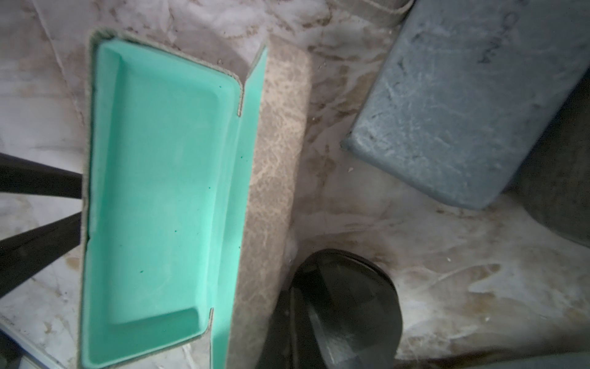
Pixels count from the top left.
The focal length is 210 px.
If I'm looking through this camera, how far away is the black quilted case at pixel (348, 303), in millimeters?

103 millimeters.

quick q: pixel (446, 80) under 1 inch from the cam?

no

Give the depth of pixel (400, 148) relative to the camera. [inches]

4 inches or so.

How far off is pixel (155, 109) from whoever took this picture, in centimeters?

That's 10 centimeters.

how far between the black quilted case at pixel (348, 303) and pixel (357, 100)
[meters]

Around 0.10 meters, point to point.

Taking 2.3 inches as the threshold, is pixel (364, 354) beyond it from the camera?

yes

